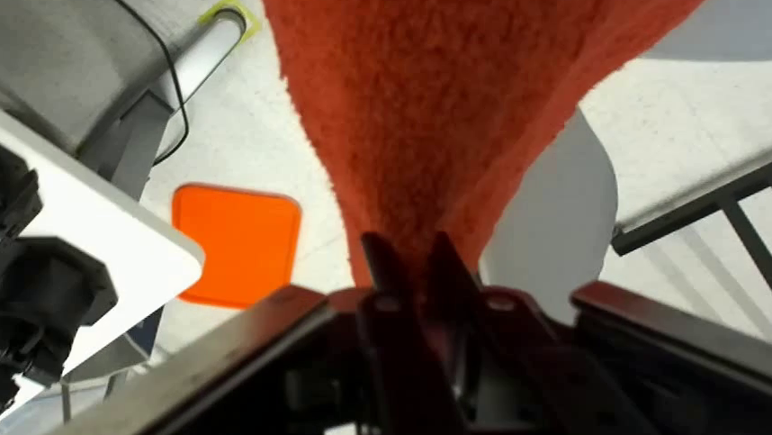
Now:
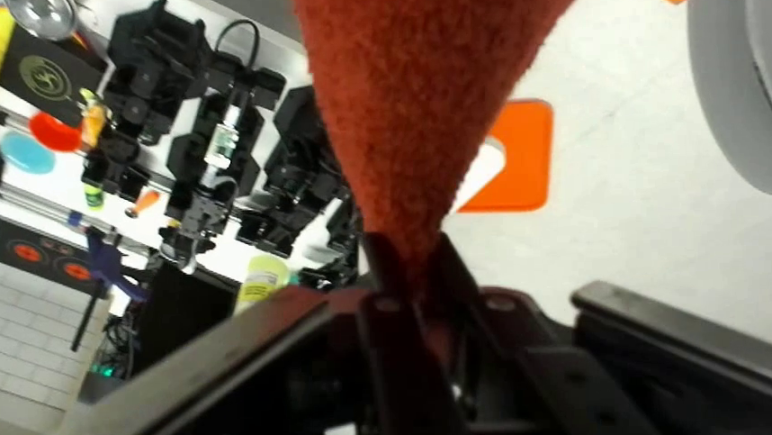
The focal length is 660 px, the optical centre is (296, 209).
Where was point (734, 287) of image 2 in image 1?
hidden
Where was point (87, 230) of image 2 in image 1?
out of view
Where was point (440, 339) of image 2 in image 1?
on the gripper
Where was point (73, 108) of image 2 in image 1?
out of view
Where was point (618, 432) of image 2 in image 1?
on the gripper
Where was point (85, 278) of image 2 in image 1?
out of view
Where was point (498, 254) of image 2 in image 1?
hidden
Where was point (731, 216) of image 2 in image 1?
hidden
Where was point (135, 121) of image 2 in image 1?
out of view
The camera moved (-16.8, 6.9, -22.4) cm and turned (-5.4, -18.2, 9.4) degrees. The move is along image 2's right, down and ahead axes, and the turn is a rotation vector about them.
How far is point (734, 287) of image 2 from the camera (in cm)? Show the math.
In image 1: hidden, so can't triangulate
Estimated depth ≈ 213.3 cm
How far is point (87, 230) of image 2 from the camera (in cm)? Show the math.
In image 1: out of view, so can't triangulate
Estimated depth ≈ 129.9 cm
